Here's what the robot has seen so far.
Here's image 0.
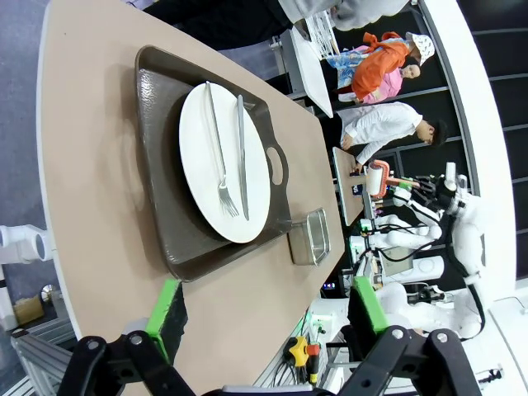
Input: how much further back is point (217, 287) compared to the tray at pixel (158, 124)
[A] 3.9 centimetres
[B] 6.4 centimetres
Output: [B]
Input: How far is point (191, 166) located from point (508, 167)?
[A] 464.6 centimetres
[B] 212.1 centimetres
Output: [A]
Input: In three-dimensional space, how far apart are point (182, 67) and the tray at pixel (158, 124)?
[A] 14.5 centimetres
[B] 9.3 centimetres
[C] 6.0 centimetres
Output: [B]
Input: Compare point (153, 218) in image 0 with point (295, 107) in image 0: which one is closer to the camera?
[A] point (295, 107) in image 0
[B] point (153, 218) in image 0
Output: [B]
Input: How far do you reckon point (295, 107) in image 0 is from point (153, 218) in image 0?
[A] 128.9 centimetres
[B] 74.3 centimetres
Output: [B]
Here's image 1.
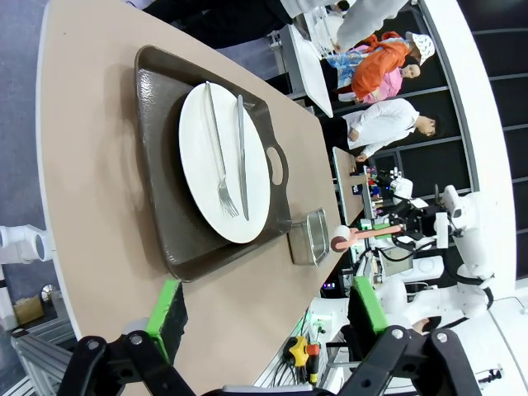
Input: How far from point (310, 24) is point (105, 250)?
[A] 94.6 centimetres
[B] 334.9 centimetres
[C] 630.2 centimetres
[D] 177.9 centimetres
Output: [D]
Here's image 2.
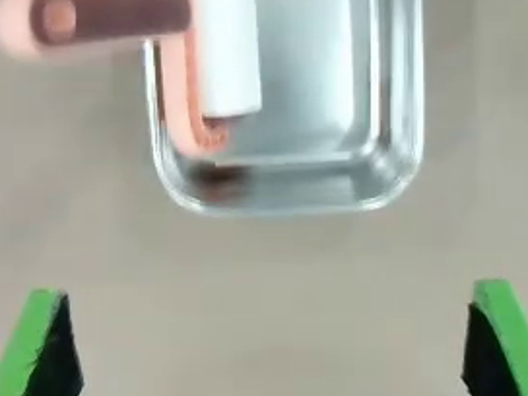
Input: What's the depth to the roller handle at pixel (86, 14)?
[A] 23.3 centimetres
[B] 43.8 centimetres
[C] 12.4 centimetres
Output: [A]
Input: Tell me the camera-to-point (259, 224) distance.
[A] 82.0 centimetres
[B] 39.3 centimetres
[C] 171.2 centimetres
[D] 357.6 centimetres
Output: [B]
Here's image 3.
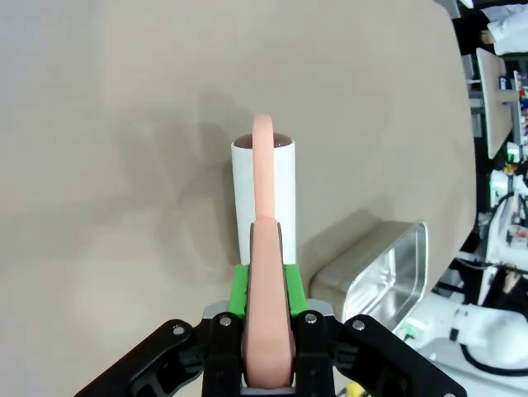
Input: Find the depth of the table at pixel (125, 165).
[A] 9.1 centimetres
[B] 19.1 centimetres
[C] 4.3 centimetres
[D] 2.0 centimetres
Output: [B]
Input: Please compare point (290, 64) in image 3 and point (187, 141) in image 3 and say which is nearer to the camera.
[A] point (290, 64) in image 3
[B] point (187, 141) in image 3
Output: [B]
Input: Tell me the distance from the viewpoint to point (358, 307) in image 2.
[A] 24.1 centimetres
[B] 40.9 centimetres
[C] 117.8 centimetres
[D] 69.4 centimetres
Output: [B]
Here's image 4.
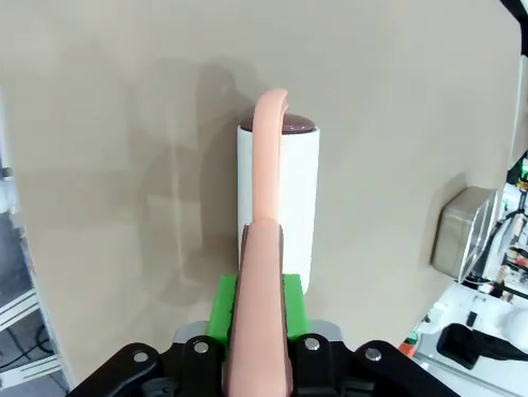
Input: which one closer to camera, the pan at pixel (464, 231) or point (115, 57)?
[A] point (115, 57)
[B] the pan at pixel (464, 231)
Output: [A]
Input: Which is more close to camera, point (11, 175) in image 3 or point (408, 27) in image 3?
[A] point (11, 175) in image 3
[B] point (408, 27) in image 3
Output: [A]
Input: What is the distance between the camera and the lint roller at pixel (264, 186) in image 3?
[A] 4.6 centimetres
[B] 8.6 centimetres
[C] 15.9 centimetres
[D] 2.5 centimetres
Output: [C]
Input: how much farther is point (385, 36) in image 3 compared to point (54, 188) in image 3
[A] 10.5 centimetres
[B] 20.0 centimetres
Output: [B]
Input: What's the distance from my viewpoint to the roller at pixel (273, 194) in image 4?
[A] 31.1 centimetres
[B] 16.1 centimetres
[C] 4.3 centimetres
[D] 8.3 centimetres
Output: [B]
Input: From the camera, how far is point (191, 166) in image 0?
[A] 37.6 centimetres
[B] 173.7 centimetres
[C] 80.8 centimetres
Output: [A]
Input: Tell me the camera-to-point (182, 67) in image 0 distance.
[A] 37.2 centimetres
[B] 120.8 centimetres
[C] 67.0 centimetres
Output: [A]
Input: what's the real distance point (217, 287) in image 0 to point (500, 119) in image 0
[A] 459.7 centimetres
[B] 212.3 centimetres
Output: [A]
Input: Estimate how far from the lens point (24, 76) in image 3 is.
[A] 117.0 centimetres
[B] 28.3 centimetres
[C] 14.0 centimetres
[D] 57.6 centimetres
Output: [C]
